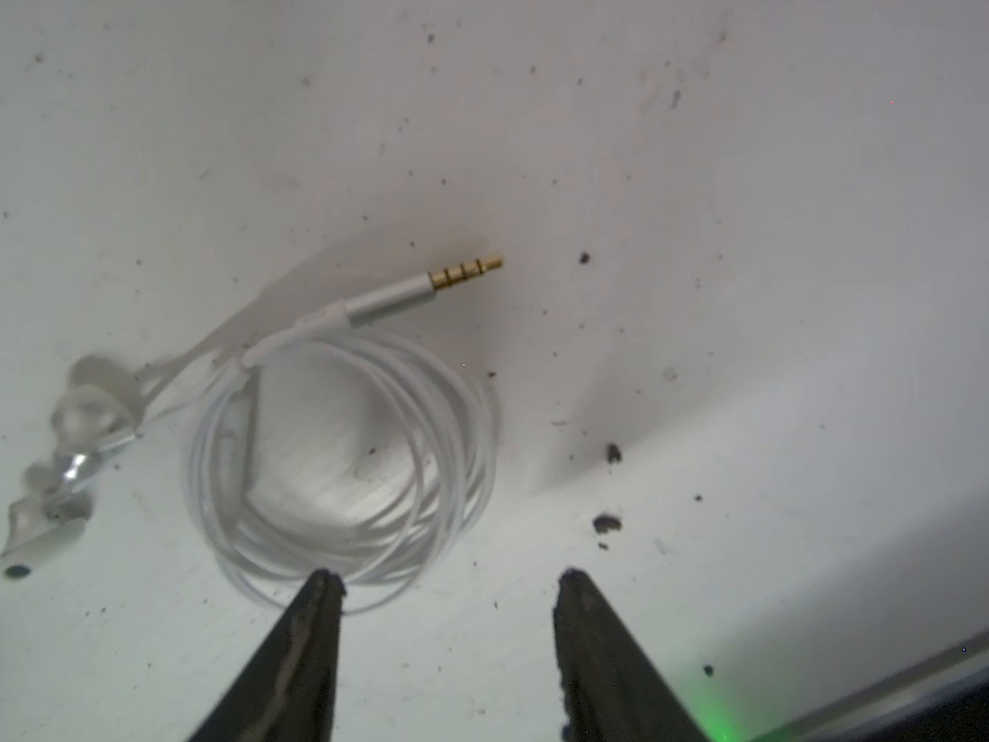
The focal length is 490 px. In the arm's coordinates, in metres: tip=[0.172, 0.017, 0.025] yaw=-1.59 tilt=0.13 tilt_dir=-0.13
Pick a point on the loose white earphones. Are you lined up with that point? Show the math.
Loose white earphones: pixel (236, 431)
Going straight down, the gripper lands at: (442, 517)
Offset right in the picture ≈ -0.045 m
Offset up in the picture ≈ 0.021 m
Picture right, in the arm's axes = (cos(yaw), sin(yaw)) = (cos(-1.59), sin(-1.59)) = (-0.019, -1.000)
Picture up, in the arm's axes = (-sin(yaw), cos(yaw)) = (1.000, -0.019)
Move = offset right * picture right + offset up * picture up = -0.045 * (-0.019, -1.000) + 0.021 * (1.000, -0.019) = (0.022, 0.045) m
Goal = tip + move = (0.172, 0.017) + (0.022, 0.045) = (0.194, 0.062) m
Distance to move = sqrt(0.022^2 + 0.045^2) = 0.050 m
Lined up (within 0.02 m)? 0.050 >= 0.02, so no
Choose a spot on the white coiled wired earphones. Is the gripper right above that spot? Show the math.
White coiled wired earphones: pixel (343, 458)
Going straight down, the gripper lands at: (442, 517)
Offset right in the picture ≈ -0.022 m
Offset up in the picture ≈ 0.015 m
Picture right, in the arm's axes = (cos(yaw), sin(yaw)) = (cos(-1.59), sin(-1.59)) = (-0.019, -1.000)
Picture up, in the arm's axes = (-sin(yaw), cos(yaw)) = (1.000, -0.019)
Move = offset right * picture right + offset up * picture up = -0.022 * (-0.019, -1.000) + 0.015 * (1.000, -0.019) = (0.015, 0.022) m
Goal = tip + move = (0.172, 0.017) + (0.015, 0.022) = (0.187, 0.039) m
Distance to move = sqrt(0.015^2 + 0.022^2) = 0.027 m
Lined up (within 0.02 m)? 0.027 >= 0.02, so no
